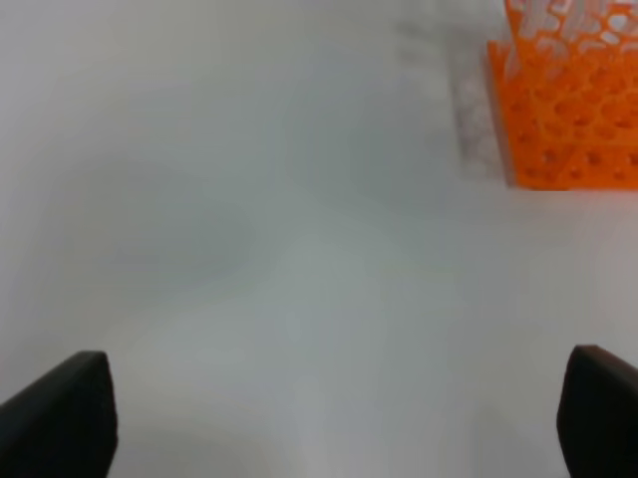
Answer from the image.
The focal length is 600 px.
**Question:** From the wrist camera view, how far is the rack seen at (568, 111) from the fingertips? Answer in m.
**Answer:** 0.406 meters

